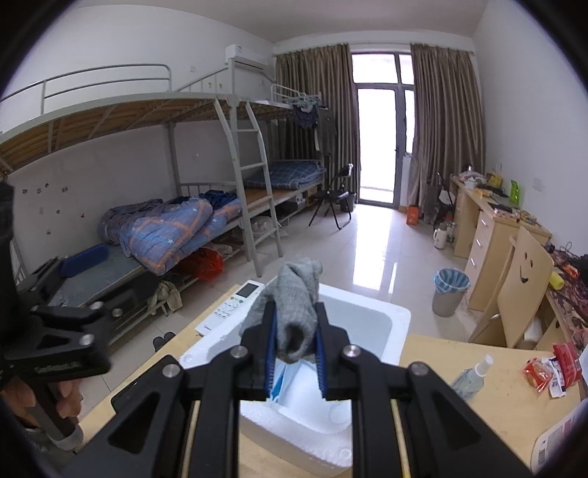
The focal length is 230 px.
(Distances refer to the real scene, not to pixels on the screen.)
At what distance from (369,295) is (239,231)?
4.847 ft

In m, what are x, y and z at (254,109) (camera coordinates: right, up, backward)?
(-0.422, 1.518, -2.049)

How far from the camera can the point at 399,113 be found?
8.699 feet

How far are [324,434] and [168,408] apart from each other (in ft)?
0.391

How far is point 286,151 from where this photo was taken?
3.634 meters

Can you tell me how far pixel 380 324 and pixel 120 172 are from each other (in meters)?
2.369

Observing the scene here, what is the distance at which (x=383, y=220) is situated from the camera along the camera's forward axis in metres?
2.901

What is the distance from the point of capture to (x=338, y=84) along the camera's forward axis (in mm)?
2705

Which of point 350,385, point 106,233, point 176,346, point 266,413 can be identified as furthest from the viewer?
point 106,233

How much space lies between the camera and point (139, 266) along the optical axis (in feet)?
3.767

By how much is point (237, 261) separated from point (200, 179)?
4.044 ft

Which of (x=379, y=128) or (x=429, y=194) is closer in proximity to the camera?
(x=429, y=194)

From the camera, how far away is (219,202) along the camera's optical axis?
1718 millimetres

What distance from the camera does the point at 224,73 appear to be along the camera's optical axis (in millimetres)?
2241

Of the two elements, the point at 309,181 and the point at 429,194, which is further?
the point at 309,181

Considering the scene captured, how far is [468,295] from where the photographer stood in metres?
1.302

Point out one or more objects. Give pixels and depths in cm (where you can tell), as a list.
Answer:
- grey knitted sock (296, 305): 10.8 cm
- white foam box (399, 316): 21.2 cm
- spray bottle (472, 379)

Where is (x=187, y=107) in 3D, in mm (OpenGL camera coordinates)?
(-899, 1207, -1470)
